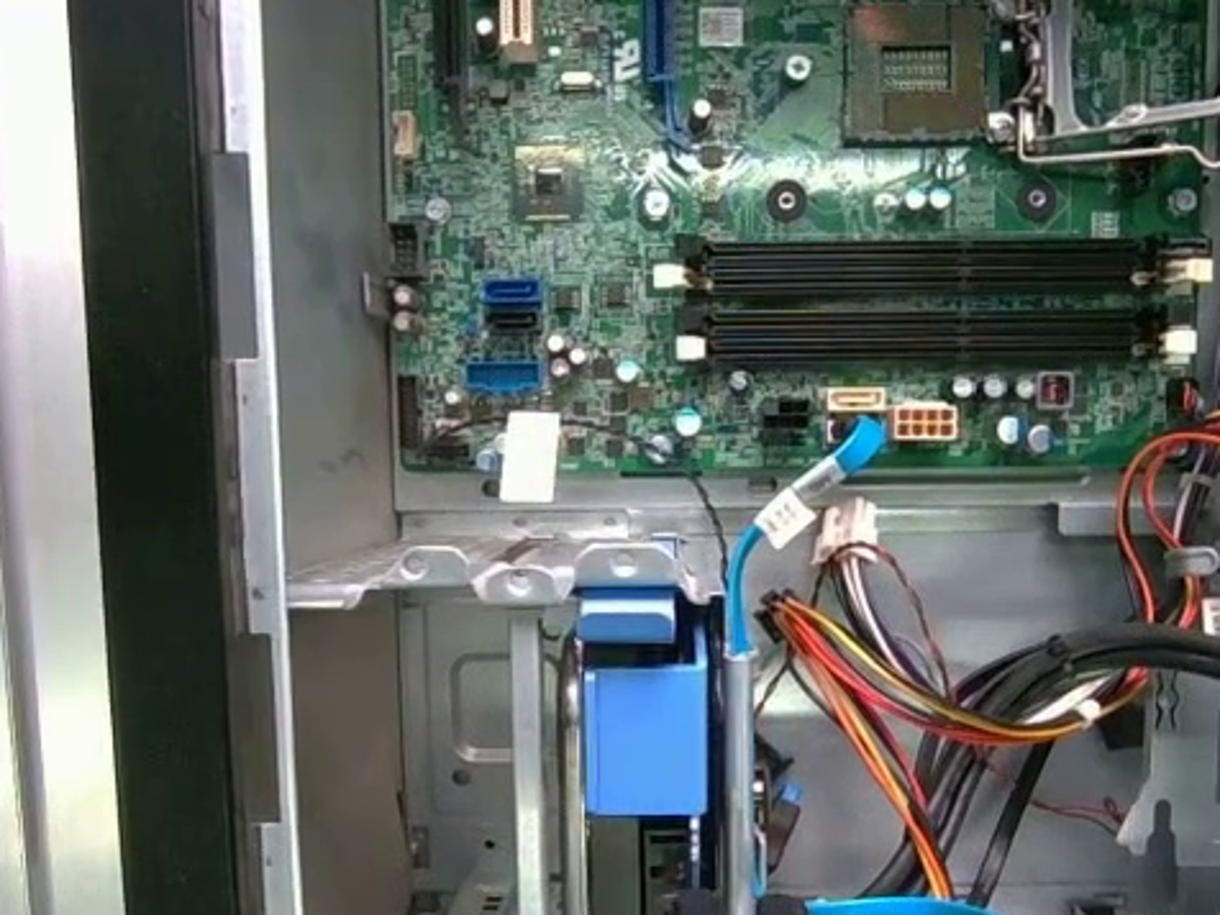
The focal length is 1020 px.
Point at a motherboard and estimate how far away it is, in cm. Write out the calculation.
Pixel: (721, 206)
Edges: (391, 195), (1201, 199)
Span in pixels = √((1201 - 391)² + (199 - 195)²) = 810 px
Physical span ≈ 24.4 cm
Distance = focal length × physical span / span in pixels = 1020 × 24.4 / 810 = 30.7 cm
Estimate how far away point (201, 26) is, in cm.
15.3
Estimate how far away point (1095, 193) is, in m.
0.30
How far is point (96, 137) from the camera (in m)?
0.15
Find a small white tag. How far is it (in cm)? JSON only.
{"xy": [534, 429], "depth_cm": 25.7}
